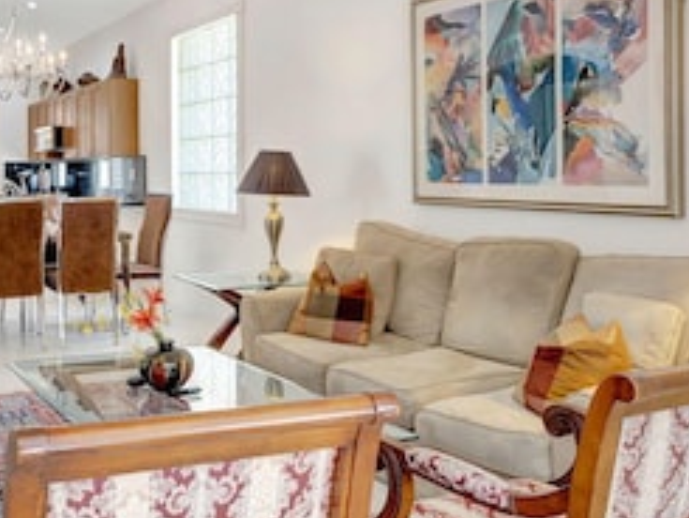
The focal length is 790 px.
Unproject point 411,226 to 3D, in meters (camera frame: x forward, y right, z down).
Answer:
(4.37, 0.30, -0.18)

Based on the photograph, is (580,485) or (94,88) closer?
(580,485)

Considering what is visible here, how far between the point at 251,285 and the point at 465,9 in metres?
1.81

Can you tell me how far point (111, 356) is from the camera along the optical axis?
10.0ft

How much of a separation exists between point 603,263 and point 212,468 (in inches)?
101

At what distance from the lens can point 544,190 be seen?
3729mm

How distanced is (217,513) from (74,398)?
1569 millimetres

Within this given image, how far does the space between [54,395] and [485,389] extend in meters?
1.57

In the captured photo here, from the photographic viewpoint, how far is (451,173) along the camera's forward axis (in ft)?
13.5

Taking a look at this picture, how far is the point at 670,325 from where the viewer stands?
292 cm

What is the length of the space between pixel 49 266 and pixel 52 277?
0.09 m

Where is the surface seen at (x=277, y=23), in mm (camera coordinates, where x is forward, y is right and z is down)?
(5301, -475, -1594)

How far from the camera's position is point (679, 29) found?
127 inches

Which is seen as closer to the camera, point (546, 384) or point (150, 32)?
point (546, 384)

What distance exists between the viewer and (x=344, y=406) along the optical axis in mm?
1135

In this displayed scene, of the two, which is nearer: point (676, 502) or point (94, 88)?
point (676, 502)

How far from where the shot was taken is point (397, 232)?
13.8 feet

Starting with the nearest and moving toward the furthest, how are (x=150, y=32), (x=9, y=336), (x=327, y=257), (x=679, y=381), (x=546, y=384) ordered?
(x=679, y=381), (x=546, y=384), (x=327, y=257), (x=9, y=336), (x=150, y=32)

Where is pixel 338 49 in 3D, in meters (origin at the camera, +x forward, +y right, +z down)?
(4.78, -0.06, -1.26)

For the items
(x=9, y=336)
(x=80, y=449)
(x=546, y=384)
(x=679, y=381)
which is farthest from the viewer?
(x=9, y=336)

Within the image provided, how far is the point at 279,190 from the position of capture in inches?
180

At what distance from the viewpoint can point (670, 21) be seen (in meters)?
3.22

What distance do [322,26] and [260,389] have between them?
9.26 ft
